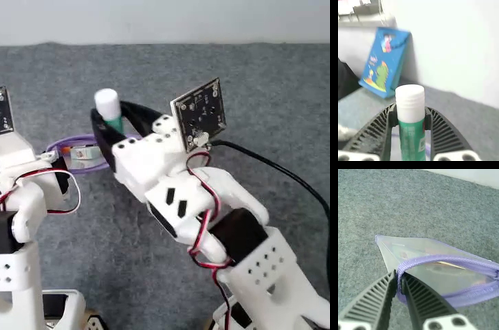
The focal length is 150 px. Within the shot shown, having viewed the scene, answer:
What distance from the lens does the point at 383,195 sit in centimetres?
36.0

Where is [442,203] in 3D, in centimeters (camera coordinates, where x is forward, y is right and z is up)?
(39.4, 6.0, 11.7)

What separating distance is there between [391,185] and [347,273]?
0.24 metres

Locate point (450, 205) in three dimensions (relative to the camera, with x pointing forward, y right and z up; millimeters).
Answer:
(399, 82, 115)

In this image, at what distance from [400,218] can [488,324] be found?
28.3 centimetres

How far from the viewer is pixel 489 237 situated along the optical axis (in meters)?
0.39

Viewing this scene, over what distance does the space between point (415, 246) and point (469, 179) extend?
0.898 ft

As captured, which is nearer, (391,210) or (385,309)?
(385,309)

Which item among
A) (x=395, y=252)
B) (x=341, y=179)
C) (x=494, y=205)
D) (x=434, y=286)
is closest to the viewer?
(x=434, y=286)

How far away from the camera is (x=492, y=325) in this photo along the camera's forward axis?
0.31 m

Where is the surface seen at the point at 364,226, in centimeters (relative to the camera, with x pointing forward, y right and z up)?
(31.8, -11.5, 5.0)

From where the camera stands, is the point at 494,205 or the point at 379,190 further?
the point at 494,205

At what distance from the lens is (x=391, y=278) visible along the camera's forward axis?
117mm

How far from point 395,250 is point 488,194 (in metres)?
0.32

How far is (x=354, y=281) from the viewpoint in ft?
0.89

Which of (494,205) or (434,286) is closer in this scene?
(434,286)

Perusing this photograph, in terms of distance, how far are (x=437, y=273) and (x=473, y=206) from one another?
0.748 feet

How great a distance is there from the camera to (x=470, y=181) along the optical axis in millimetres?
451

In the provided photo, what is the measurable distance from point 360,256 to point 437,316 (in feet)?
0.81

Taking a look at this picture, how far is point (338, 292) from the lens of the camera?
0.850 ft

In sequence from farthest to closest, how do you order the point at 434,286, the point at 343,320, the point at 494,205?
the point at 494,205
the point at 434,286
the point at 343,320

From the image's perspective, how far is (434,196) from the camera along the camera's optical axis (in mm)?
398

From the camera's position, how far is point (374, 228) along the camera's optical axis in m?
0.32
